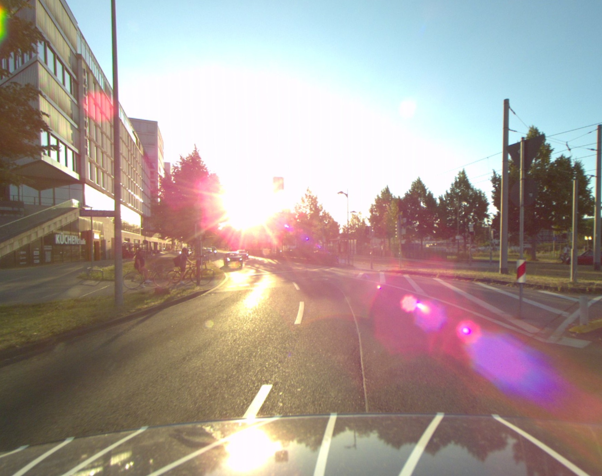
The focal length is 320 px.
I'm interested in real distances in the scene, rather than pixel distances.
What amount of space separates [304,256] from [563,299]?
29.8 metres

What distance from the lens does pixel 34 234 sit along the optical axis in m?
31.0

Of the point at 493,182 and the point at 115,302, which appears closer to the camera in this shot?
the point at 115,302

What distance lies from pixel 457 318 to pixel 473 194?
42094 mm

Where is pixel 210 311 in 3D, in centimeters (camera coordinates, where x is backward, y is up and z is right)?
(-951, -217, -256)

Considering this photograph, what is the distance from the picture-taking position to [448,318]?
22.9ft

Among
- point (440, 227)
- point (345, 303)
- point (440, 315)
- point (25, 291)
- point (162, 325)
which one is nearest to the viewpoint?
point (440, 315)

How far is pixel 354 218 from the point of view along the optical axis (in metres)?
49.0

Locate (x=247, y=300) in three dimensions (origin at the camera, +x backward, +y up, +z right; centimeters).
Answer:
(-1121, -222, -179)

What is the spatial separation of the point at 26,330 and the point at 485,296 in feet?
39.5

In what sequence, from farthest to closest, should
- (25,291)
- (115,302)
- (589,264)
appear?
(589,264), (25,291), (115,302)

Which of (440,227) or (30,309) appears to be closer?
(30,309)

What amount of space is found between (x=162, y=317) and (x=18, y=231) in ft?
95.5

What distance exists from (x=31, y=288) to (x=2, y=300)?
3522 millimetres

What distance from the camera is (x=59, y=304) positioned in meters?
11.0

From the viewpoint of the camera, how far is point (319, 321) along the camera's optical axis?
7.42 meters

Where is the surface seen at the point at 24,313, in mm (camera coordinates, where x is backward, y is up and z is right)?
(-9889, -2211, -7811)

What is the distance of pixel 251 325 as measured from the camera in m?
7.42

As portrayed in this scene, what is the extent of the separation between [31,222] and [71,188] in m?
14.2

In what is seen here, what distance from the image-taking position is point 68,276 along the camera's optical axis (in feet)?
71.0

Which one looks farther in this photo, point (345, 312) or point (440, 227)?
point (440, 227)

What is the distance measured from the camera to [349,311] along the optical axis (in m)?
8.55

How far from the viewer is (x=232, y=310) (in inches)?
378
